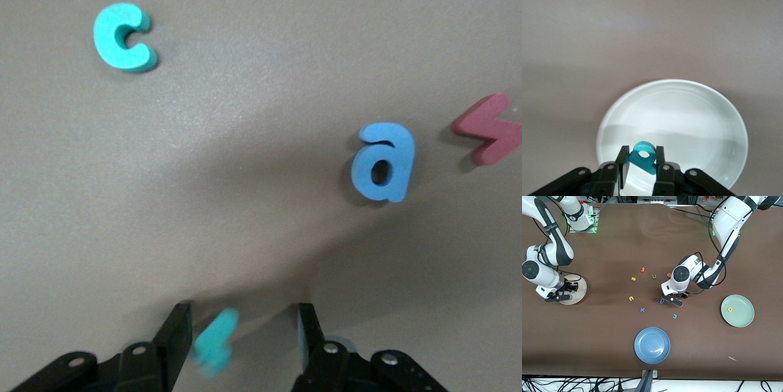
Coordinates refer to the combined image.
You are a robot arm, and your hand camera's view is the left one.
Q1. Is the blurred teal letter at (217, 344) small enough across to fit a 7.1 cm opening? Reply YES or NO.
A1. YES

Q2. The blurred teal letter at (217, 344) is how far from the camera?
A2. Around 14.4 cm

